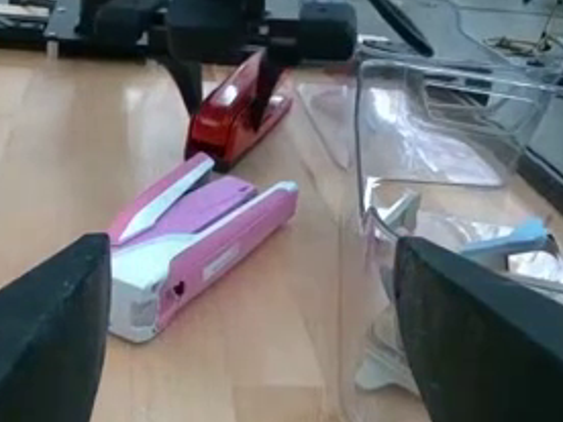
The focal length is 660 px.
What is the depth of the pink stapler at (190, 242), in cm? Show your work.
True span ≈ 6.7 cm
Endpoints: (146, 192), (220, 277)
Span in pixels = sqrt((220 - 146)^2 + (277 - 192)^2) = 113 px
Depth = focal length * true span / span in pixels = 660 * 6.7 / 113 = 39.1 cm
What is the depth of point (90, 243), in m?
0.101
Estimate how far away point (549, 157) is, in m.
0.552
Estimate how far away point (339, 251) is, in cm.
42.4
